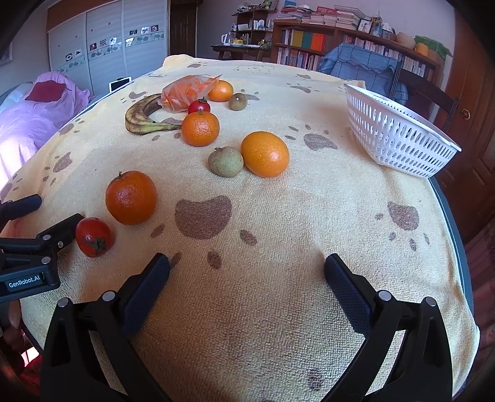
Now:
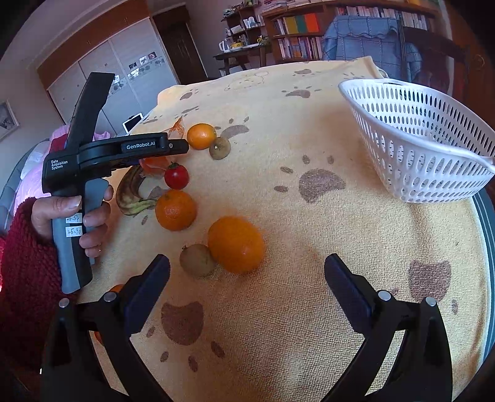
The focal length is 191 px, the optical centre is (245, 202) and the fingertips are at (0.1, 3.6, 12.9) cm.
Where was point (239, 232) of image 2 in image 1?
[271, 141]
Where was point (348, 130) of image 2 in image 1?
[340, 120]
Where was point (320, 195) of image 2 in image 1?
[320, 148]
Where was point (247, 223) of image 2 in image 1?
[279, 137]
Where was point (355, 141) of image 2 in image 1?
[345, 128]
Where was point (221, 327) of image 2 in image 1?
[253, 217]
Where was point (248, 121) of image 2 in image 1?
[258, 94]
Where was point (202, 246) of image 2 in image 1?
[234, 149]
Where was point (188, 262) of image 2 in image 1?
[219, 159]
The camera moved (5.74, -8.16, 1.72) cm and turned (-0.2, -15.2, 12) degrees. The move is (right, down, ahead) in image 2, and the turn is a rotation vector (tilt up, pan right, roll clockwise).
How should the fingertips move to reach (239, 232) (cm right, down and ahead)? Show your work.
Same point in image 1: (271, 141)
Lens distortion: small
With the camera's turn undone = (271, 141) rotated by (0.2, 15.2, -12) degrees = (311, 126)
Shift in y = 126 - 232 = -106 px
Pixels from centre = 126 - 202 = -76 px
Depth = (focal length · move down - pixels from centre · move ahead) / shift = (191 · (-8.16) - (-76) · 1.72) / (-106) = (-1558.56 - (-130.72)) / (-106) = -1427.84 / (-106) = 13.5 cm
Right of the camera = (x - centre x) · depth / focal length = (239 - 245) · 13.5 / 191 = -0.4 cm
Down from the camera = (y - centre y) · depth / focal length = (232 - 202) · 13.5 / 191 = 2.1 cm
From the fingertips = (right, down, depth) - fingertips = (-0.4, 2.1, 13.5) - (0.1, 3.6, 12.9) = (-0.5, -1.5, 0.6) cm
If I closed now, would that point be between the fingertips? maybe
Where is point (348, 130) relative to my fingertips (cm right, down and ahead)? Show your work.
Same point in image 1: (340, 120)
Lens distortion: too large to triangulate
Depth by eye ≈ 20.6 cm
Right of the camera ≈ 13.2 cm
Down from the camera ≈ -9.2 cm
From the fingertips = (right, down, depth) - fingertips = (13.2, -9.2, 20.6) - (0.1, 3.6, 12.9) = (13.1, -12.8, 7.7) cm
If I closed now, would that point be between the fingertips? no
